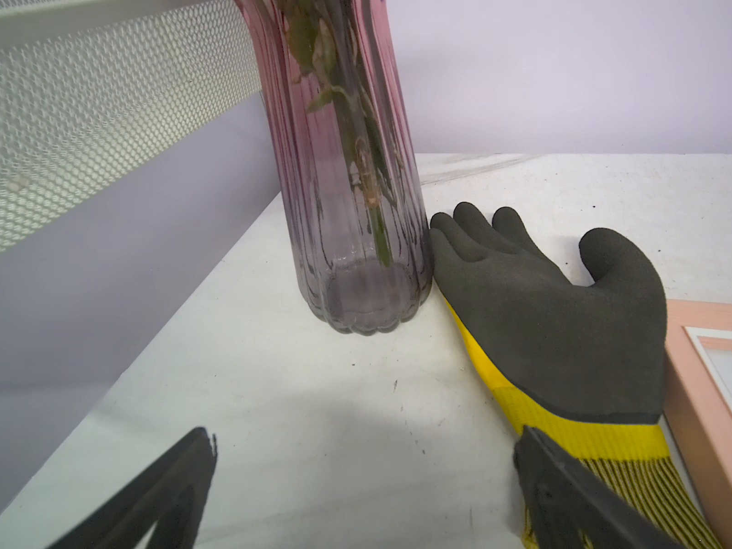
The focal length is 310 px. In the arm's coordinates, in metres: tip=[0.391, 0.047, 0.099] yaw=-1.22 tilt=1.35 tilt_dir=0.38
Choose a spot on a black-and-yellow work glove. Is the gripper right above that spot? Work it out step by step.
Black-and-yellow work glove: pixel (555, 323)
Where the gripper would land: (396, 523)
Error right in the image: about 0.103 m
Error up in the image: about 0.081 m
Image right, in the arm's axes = (cos(yaw), sin(yaw)) = (cos(-1.22), sin(-1.22)) = (0.344, -0.939)
Image up, in the arm's axes = (-sin(yaw), cos(yaw)) = (0.939, 0.344)
Move = error right * image right + error up * image up = 0.103 * (0.344, -0.939) + 0.081 * (0.939, 0.344) = (0.111, -0.069) m
Target = tip + move = (0.391, 0.047) + (0.111, -0.069) = (0.502, -0.022) m
Distance to move = sqrt(0.111^2 + (-0.069)^2) = 0.131 m
Lined up (within 0.02 m)? 0.131 >= 0.02, so no
